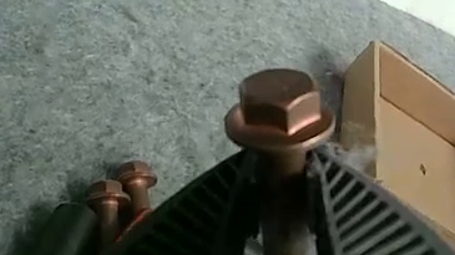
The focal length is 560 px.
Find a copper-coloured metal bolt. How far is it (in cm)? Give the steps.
Pixel: (135, 176)
Opposite edges: (126, 192), (155, 175)
Size in the image = sqrt((155 - 126)^2 + (192 - 175)^2) = 34 px
Actual size: about 1.3 cm
Depth = focal length * actual size / size in the image = 560 * 1.3 / 34 = 21.4 cm
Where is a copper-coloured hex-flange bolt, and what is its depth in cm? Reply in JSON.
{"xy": [279, 120], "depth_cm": 10.5}
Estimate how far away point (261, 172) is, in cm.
11.6
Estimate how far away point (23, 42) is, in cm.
24.7
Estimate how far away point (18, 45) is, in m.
0.244
